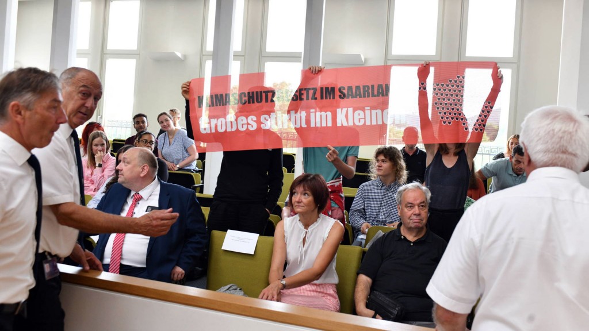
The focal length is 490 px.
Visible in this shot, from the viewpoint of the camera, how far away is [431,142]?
11.4 feet

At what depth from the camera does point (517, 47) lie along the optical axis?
9797 millimetres

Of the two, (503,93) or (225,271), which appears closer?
(225,271)

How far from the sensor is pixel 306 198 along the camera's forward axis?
117 inches

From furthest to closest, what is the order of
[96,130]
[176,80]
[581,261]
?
[176,80] > [96,130] > [581,261]

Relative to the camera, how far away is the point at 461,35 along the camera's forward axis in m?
10.1

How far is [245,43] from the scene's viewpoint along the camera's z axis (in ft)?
37.3

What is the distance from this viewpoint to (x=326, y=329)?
1.63 meters

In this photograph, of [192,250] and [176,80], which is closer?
[192,250]

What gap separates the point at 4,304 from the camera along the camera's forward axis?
4.69ft

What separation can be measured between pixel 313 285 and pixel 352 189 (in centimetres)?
261

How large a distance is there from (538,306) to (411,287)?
4.66ft

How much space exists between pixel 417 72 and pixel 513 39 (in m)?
7.44

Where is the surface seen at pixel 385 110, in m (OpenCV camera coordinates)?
(0.67, -0.41, 3.65)

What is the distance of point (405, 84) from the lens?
360 cm

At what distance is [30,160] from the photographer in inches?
58.9

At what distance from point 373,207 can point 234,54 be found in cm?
803

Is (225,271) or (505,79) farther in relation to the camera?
(505,79)

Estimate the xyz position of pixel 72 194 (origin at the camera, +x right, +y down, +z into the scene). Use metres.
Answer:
(-0.79, 0.10, 1.77)

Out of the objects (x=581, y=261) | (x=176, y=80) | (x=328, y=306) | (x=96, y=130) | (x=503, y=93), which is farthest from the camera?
(x=176, y=80)

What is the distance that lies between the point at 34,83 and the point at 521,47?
10064 mm

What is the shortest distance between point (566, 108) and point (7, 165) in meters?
1.59

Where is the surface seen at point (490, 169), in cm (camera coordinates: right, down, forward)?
(195, 4, 490)
